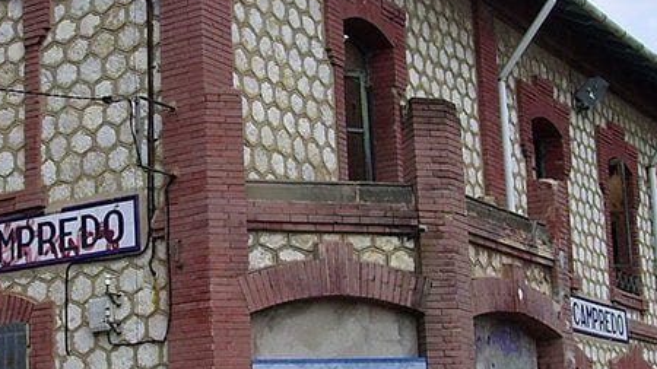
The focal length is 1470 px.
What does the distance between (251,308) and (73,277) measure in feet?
5.40

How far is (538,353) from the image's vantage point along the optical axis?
597 inches

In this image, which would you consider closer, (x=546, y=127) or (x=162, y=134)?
(x=162, y=134)

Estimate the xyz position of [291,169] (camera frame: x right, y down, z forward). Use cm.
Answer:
(-33, -13, 1295)

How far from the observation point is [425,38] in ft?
51.2

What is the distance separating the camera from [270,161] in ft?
41.7

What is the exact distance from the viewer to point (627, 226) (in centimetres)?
2117

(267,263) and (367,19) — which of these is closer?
(267,263)

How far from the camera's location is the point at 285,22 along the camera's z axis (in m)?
13.3

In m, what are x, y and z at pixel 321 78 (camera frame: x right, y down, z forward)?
(-0.06, -0.99, 13.71)

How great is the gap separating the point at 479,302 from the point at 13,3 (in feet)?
16.6

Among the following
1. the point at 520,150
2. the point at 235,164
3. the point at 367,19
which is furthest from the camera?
the point at 520,150

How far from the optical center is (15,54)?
13.2 m

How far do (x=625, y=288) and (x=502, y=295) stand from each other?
7.07 metres

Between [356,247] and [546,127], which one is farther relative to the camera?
[546,127]

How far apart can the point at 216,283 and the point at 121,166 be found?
1401 mm

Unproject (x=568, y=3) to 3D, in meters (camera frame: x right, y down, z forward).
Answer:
(2.83, -2.15, 17.81)

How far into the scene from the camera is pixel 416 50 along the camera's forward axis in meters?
15.4

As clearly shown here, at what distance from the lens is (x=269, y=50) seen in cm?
1300

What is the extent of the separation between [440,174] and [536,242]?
234 cm

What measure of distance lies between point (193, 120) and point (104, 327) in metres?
1.87

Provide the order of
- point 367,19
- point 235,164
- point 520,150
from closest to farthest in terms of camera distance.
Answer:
point 235,164, point 367,19, point 520,150

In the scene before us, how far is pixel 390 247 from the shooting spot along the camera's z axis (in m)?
12.8
